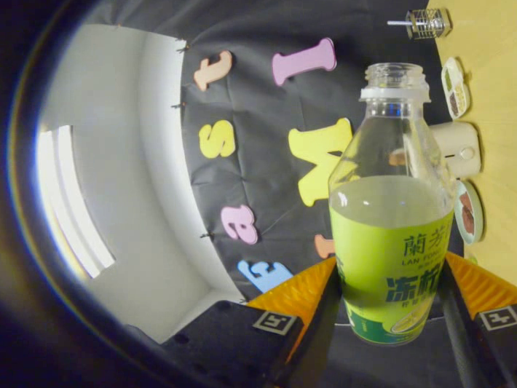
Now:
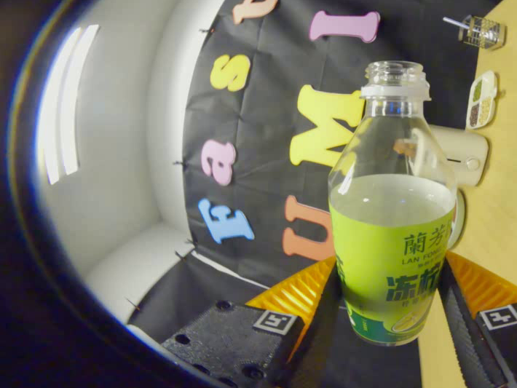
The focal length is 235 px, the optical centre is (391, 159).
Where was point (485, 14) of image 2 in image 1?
[425, 4]
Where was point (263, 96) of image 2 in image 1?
[256, 152]
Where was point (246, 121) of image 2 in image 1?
[250, 181]
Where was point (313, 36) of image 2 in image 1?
[279, 81]
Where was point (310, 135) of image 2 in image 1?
[313, 174]
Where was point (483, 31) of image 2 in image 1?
[429, 21]
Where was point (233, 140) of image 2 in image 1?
[245, 201]
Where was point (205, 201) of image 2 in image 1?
[243, 262]
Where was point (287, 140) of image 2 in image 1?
[294, 186]
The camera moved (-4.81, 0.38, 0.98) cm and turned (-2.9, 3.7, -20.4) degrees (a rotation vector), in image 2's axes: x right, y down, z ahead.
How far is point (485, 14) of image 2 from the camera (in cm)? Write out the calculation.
Match in image 1: (425, 4)
Lens distortion: too large to triangulate
Depth by eye ≈ 71.1 cm
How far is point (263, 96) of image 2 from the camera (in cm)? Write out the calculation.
Match in image 1: (256, 152)
Lens distortion: too large to triangulate
Depth by eye ≈ 84.4 cm
